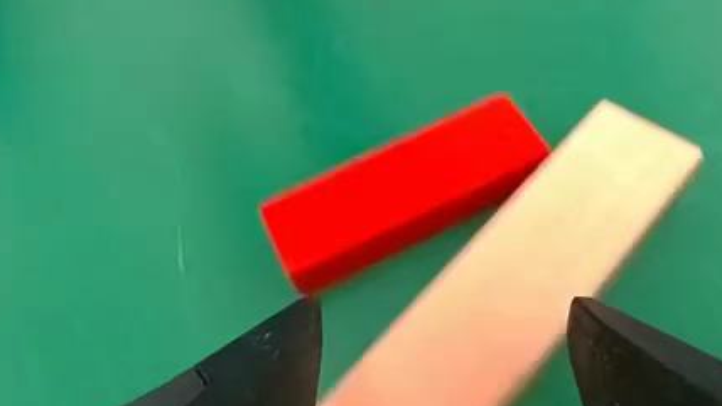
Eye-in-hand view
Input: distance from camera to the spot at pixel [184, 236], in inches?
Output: 6.4 inches or so.
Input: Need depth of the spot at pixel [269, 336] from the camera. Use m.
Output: The camera is 0.087 meters from the spot at pixel [269, 336].
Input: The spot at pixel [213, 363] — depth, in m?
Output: It's about 0.077 meters away.
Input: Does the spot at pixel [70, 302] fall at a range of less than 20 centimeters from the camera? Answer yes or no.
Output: yes
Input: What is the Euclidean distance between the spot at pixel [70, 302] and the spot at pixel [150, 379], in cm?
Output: It's about 3.8 centimeters.
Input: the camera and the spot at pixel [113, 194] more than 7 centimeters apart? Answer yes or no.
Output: yes
